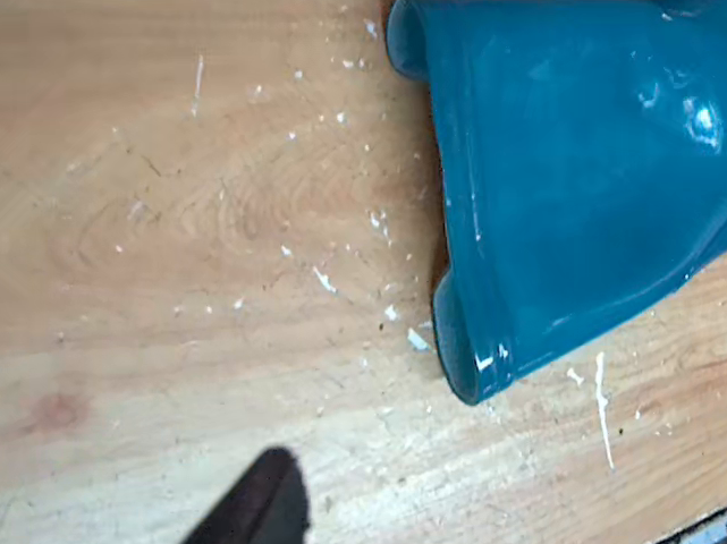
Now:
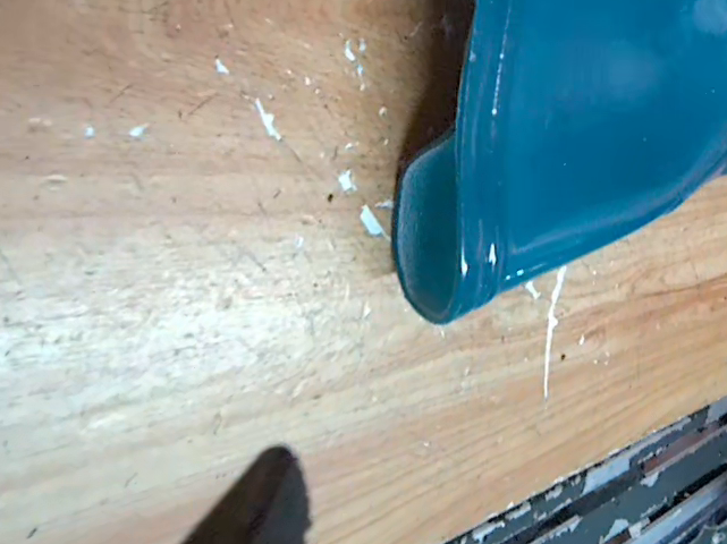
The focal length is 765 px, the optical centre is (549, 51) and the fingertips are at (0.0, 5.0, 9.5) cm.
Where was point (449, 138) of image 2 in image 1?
[450, 266]
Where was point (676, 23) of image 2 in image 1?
[630, 135]
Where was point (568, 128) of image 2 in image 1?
[550, 238]
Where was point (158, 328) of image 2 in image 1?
[275, 435]
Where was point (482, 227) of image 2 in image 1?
[490, 329]
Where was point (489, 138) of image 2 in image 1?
[479, 259]
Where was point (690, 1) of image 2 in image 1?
[636, 115]
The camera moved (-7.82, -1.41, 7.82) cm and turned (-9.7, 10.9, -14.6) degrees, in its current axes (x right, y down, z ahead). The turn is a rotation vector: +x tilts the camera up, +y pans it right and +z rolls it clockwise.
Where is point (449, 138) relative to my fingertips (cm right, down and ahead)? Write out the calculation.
Match in image 1: (450, 266)
Lens distortion: small
Corrected for the turn = (450, 266) rotated by (9.7, -10.9, 14.6) degrees = (266, 89)
Shift in x = 266 - 449 = -183 px
Pixels from centre = 266 - 549 = -283 px
Depth = (focal length · move right - pixels from centre · move ahead) / shift = (765 · (-7.82) - (-283) · 7.82) / (-183) = (-5982.3 - (-2213.06)) / (-183) = -3769.24 / (-183) = 20.6 cm
Right of the camera = (x - centre x) · depth / focal length = (449 - 549) · 20.6 / 765 = -2.7 cm
Down from the camera = (y - centre y) · depth / focal length = (138 - 51) · 20.6 / 765 = 2.3 cm
Offset = (right, down, depth) - fingertips = (-2.7, 2.3, 20.6) - (0.0, 5.0, 9.5) = (-2.7, -2.7, 11.1) cm
Between the fingers? no
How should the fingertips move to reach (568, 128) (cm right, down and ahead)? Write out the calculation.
Match in image 1: (550, 238)
Lens distortion: small
Corrected for the turn = (550, 238) rotated by (9.7, -10.9, 14.6) degrees = (375, 84)
Shift in x = 375 - 568 = -193 px
Pixels from centre = 375 - 549 = -174 px
Depth = (focal length · move right - pixels from centre · move ahead) / shift = (765 · (-7.82) - (-174) · 7.82) / (-193) = (-5982.3 - (-1360.68)) / (-193) = -4621.62 / (-193) = 23.9 cm
Right of the camera ≈ 0.6 cm
Down from the camera ≈ 2.2 cm
Offset = (right, down, depth) - fingertips = (0.6, 2.2, 23.9) - (0.0, 5.0, 9.5) = (0.6, -2.8, 14.4) cm
Between the fingers? no
